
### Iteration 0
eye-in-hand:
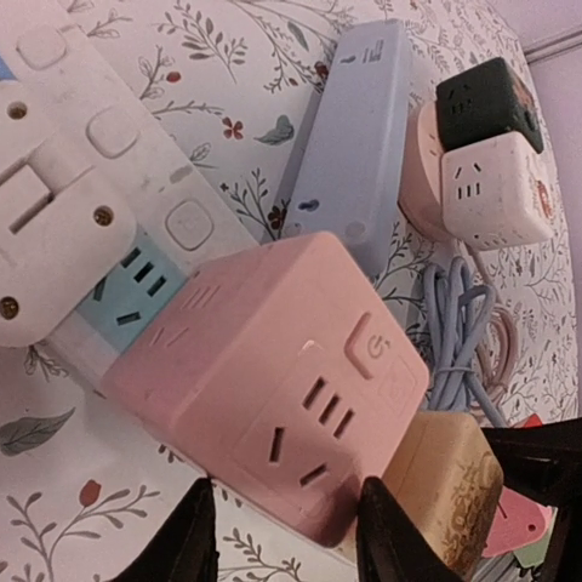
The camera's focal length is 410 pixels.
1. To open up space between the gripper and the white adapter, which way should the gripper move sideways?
left

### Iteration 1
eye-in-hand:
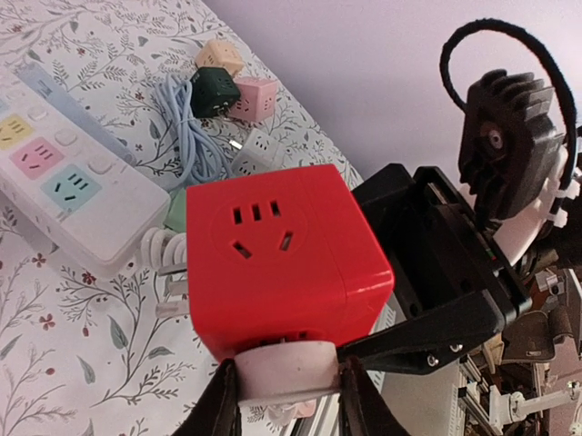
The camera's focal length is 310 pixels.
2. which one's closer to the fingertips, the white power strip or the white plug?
the white power strip
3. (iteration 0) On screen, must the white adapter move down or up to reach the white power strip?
up
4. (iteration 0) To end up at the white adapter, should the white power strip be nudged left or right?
right
